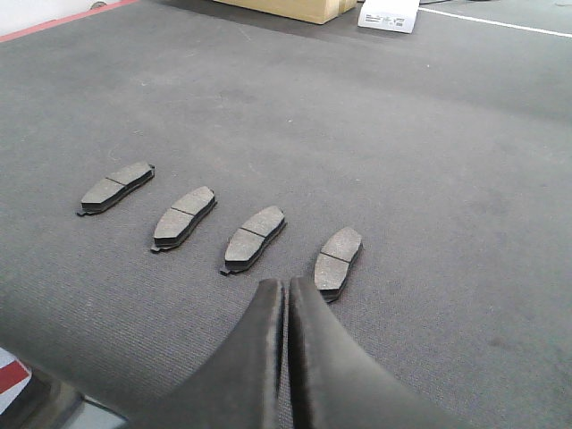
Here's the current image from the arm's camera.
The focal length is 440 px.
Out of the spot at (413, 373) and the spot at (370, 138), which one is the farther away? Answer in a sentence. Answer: Of the pair the spot at (413, 373) and the spot at (370, 138), the one farther out is the spot at (370, 138).
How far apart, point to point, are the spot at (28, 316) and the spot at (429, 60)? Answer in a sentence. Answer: The actual distance between the spot at (28, 316) and the spot at (429, 60) is close to 0.914 m.
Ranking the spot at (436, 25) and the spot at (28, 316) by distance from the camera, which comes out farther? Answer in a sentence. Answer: Of the spot at (436, 25) and the spot at (28, 316), the one farther from the camera is the spot at (436, 25).
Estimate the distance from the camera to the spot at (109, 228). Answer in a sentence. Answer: The spot at (109, 228) lies at roughly 0.486 m from the camera.
